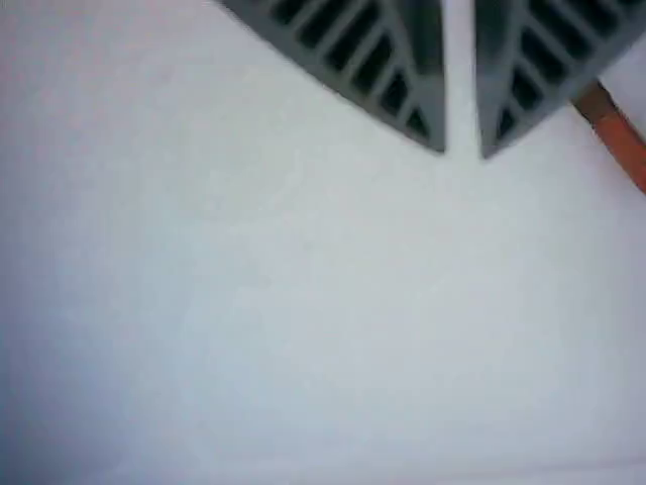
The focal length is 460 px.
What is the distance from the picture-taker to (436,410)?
0.262 meters

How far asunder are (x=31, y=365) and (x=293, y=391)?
0.493 ft

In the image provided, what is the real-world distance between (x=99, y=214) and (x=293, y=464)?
0.183m

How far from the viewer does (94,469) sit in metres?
0.257

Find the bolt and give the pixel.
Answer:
(616, 137)

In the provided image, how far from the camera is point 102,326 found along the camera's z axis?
26.7cm

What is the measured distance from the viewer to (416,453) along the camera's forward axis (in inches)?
10.20

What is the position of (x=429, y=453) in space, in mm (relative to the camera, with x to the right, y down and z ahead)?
(66, 121, 259)

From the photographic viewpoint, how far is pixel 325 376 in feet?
0.866

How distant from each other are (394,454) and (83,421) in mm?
176

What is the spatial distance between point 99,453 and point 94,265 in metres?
0.106

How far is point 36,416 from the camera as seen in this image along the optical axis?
260mm

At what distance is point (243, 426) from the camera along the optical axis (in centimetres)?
26.0

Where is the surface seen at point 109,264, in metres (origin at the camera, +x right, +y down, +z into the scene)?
(-0.119, 0.016, 0.271)

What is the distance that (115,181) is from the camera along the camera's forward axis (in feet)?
0.906
